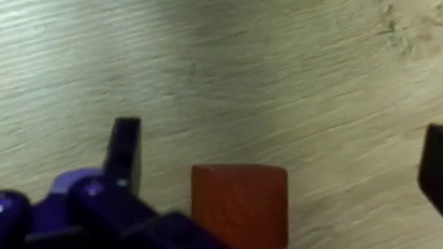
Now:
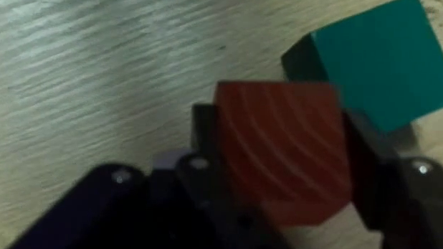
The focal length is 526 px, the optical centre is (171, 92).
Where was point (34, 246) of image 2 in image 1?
on the gripper
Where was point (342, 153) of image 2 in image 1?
on the gripper
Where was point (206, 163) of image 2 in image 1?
on the gripper
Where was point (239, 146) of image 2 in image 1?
moved
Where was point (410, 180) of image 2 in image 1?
on the gripper
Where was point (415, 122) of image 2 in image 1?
out of view
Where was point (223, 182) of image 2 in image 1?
on the gripper
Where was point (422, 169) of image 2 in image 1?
on the gripper
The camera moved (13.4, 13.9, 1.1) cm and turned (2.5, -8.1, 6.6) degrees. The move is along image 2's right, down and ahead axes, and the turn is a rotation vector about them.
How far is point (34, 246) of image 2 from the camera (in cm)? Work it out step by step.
Same point in image 1: it moves with the camera, so can't triangulate
Estimated depth ≈ 9.9 cm
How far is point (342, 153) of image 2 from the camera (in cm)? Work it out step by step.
Same point in image 1: it moves with the camera, so can't triangulate
Estimated depth ≈ 16.4 cm
